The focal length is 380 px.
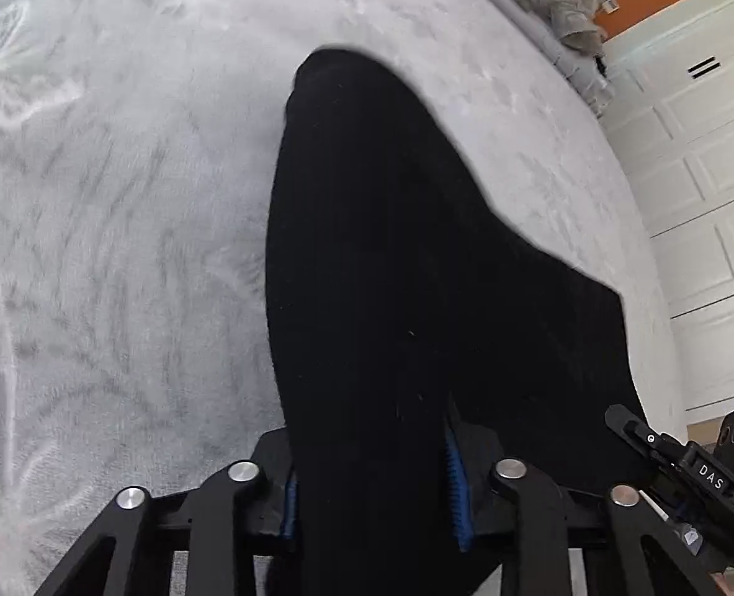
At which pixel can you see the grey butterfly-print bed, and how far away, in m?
[67,195], 0.116 m

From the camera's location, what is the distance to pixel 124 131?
13.8 centimetres

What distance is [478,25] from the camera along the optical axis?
1.897 feet

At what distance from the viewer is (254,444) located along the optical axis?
0.136 meters

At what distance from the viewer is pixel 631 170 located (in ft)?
5.120

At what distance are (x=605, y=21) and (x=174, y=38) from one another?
2438 mm

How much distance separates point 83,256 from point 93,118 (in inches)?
2.74

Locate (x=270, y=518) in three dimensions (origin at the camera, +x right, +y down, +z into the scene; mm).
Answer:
(-21, 46, 70)

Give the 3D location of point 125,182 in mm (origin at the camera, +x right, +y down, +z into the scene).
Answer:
(-102, -48, 134)

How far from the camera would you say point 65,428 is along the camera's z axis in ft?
0.310

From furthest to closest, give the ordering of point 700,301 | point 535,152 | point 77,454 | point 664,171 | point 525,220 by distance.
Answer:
point 664,171 > point 700,301 > point 535,152 > point 525,220 > point 77,454

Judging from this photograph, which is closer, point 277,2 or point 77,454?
point 77,454

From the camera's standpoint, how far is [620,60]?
1644 millimetres

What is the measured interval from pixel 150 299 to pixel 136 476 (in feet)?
0.213

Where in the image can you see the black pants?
(410, 257)

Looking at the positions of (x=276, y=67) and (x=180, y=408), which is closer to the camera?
(x=180, y=408)

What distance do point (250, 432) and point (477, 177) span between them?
271 millimetres

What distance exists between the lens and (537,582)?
0.147ft

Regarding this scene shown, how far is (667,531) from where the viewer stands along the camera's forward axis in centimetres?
4.8
